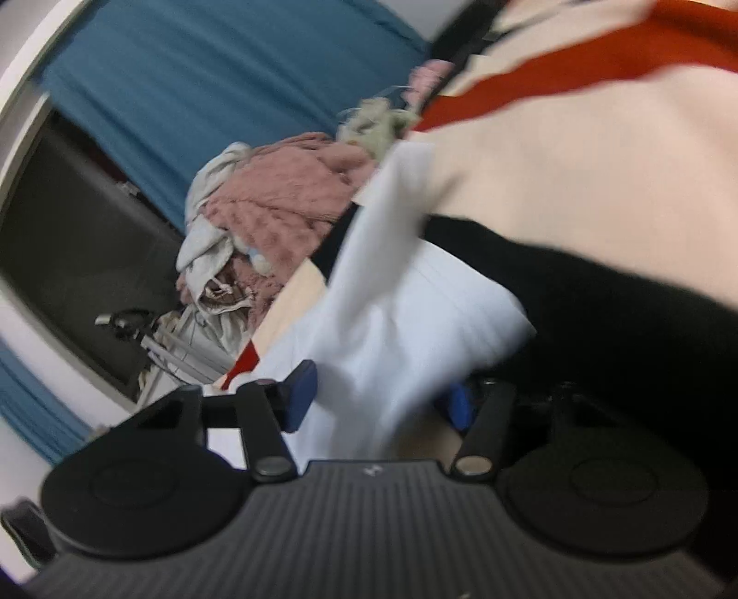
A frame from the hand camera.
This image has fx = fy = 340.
From the camera's point of view, is the spot at pixel column 366, row 76 or the spot at pixel column 487, row 70 farther away?
spot at pixel column 366, row 76
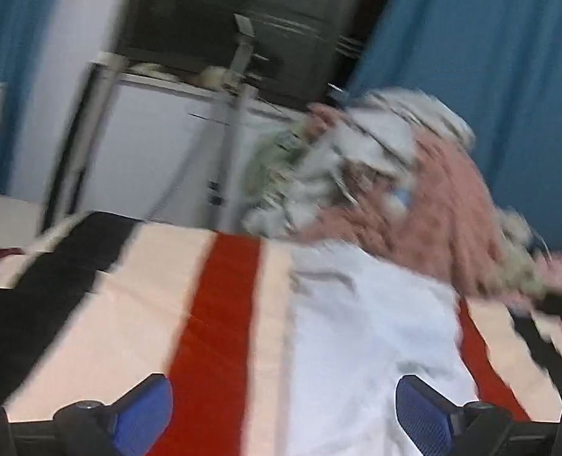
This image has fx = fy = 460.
From the camera's point of view, is the spot at pixel column 490, row 272 or the spot at pixel column 263, row 408 farther away?
spot at pixel column 490, row 272
